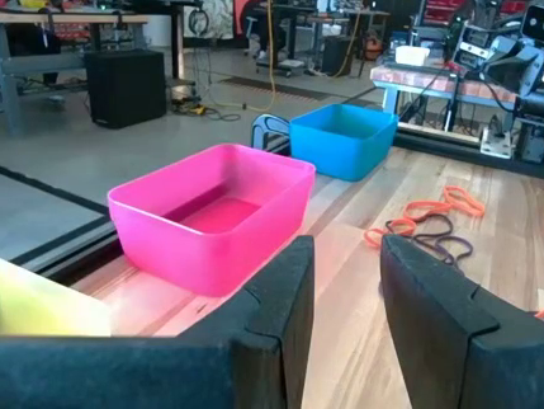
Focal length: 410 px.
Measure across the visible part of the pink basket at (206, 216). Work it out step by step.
Actual span ≈ 18.9 cm
Edges: (128, 258), (312, 181)
Span in the image = √((312 − 128)² + (258 − 181)²) = 199 px
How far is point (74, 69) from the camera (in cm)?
326.9
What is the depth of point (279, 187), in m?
0.48
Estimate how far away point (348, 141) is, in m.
0.56
